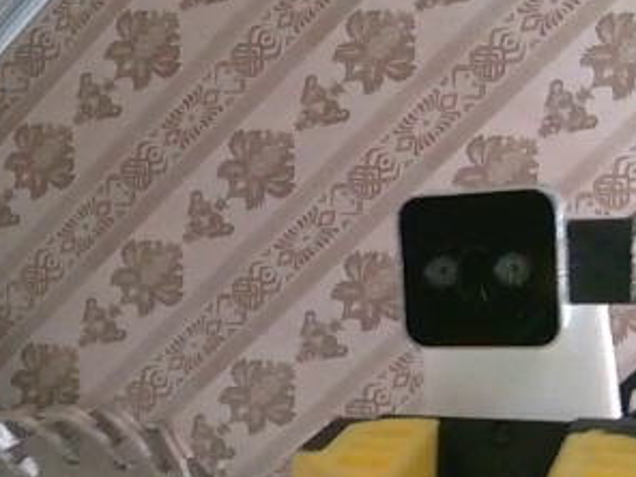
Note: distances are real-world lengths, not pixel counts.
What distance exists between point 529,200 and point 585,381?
0.049m

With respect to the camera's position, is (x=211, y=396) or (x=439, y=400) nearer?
(x=439, y=400)

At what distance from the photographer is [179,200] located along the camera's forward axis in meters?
0.716

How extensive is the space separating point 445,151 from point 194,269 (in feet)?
0.761

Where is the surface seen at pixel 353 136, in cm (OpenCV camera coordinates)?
(2.8, -8.3, 69.8)

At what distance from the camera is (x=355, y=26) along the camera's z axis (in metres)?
0.694

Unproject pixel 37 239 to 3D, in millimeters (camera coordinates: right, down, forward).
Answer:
(-250, 1, 732)

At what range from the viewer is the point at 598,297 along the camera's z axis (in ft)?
0.715

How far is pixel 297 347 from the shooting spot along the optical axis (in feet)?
2.331

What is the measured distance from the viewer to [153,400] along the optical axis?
2.383 ft

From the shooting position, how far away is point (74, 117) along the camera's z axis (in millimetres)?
723

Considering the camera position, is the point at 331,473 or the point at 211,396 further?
the point at 211,396

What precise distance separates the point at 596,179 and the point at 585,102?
2.41 inches

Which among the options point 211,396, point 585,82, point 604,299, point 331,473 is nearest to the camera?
point 331,473

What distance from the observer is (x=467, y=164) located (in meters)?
0.689

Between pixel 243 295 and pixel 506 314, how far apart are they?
0.505 metres

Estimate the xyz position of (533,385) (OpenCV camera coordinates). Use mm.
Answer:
(56, 39, 221)

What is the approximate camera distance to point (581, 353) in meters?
0.219

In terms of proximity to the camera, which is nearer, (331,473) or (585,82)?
(331,473)

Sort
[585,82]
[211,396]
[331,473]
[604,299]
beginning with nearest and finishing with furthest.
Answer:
[331,473] < [604,299] < [585,82] < [211,396]

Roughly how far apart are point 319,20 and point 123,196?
222mm

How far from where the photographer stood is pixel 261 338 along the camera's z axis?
2.342 ft

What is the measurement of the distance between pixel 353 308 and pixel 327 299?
0.023 metres
